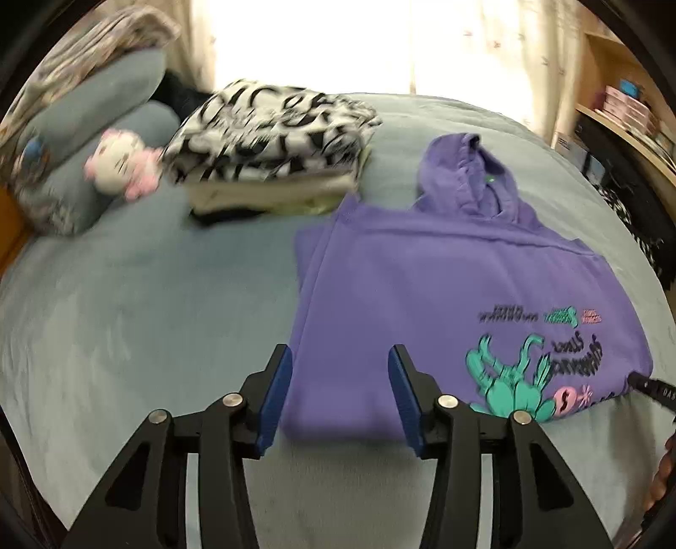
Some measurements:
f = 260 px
Please tell me the depth of the purple hoodie seen at x=423, y=296 as seen from the camera.
About 250 mm
Can you tell how far the spot at pixel x=306, y=415 is from the camera?
About 175 mm
Estimate how far the purple hoodie seen at x=423, y=296 lies from the spot at pixel x=192, y=419 in the physical scene.
About 229 mm
Who's farther from the camera here, the spot at pixel x=486, y=360 or the spot at pixel x=334, y=250?
The spot at pixel x=334, y=250
